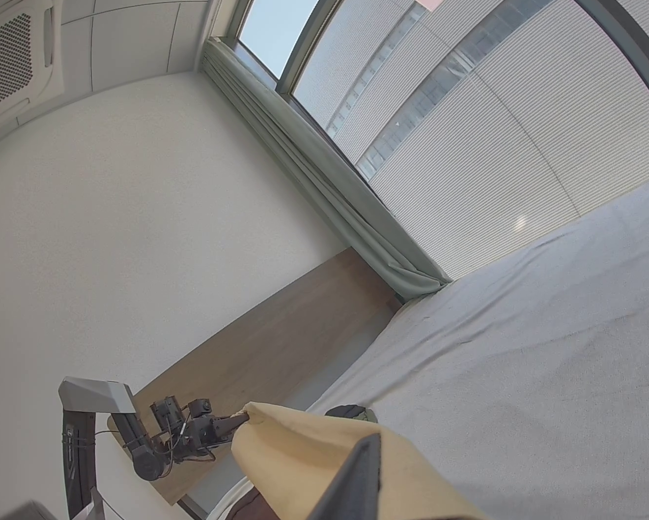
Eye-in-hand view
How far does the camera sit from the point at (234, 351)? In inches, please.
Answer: Its depth is about 39.9 in.
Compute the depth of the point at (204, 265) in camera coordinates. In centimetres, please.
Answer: It's 120.0 cm away.
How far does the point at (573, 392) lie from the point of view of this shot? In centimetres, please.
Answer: 19.8 cm or so.
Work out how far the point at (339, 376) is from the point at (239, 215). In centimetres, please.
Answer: Estimated: 98.7 cm.
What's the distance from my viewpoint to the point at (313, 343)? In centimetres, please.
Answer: Looks like 115.0 cm.
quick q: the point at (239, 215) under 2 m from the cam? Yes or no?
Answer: Yes
